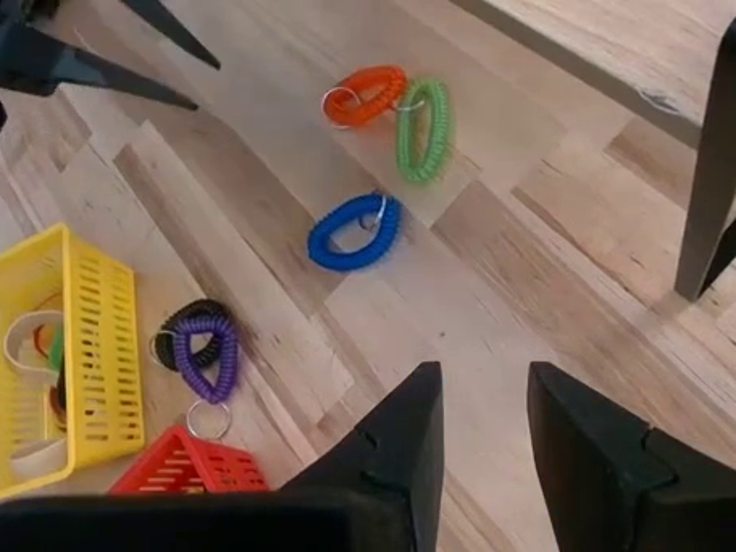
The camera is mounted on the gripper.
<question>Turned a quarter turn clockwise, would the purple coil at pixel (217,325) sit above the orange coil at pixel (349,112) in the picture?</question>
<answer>Yes.</answer>
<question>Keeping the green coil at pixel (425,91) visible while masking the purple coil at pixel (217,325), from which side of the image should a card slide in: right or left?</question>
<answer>Left.</answer>
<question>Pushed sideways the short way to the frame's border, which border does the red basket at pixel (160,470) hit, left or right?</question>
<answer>Left.</answer>
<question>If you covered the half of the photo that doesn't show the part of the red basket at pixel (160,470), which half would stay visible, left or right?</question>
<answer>Left.</answer>
